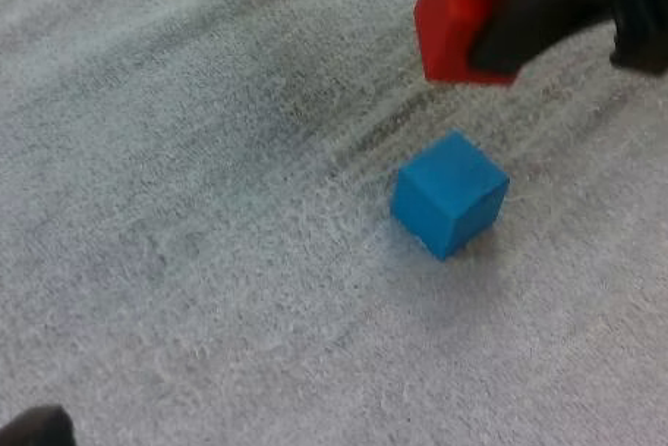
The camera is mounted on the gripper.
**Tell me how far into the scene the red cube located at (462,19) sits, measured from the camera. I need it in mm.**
Roughly 357 millimeters

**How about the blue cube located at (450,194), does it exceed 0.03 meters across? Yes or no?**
Yes

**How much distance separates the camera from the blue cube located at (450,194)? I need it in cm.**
Roughly 44.6 centimeters

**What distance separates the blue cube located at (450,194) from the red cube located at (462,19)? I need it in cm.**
Roughly 11.8 centimeters

